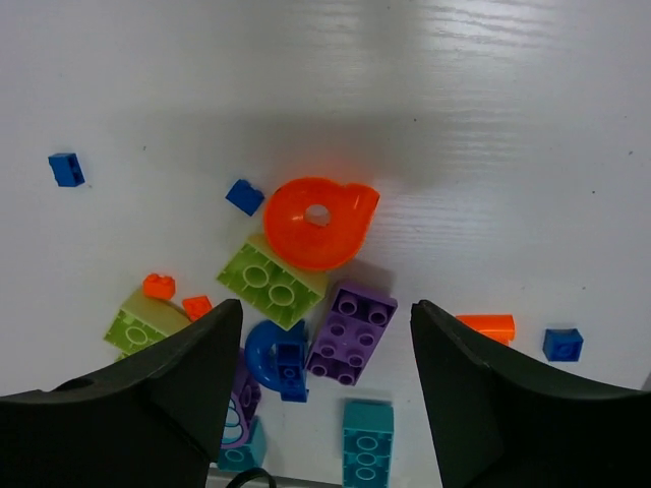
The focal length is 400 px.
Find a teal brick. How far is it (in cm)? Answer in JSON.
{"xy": [367, 442], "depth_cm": 24.8}
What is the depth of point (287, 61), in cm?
16.8
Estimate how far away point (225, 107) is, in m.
0.180
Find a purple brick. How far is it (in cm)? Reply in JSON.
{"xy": [352, 330], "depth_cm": 20.9}
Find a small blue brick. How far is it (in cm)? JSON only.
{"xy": [66, 169], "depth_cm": 19.7}
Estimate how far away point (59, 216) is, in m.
0.220
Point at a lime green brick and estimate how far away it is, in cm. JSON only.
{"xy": [273, 285], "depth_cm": 19.8}
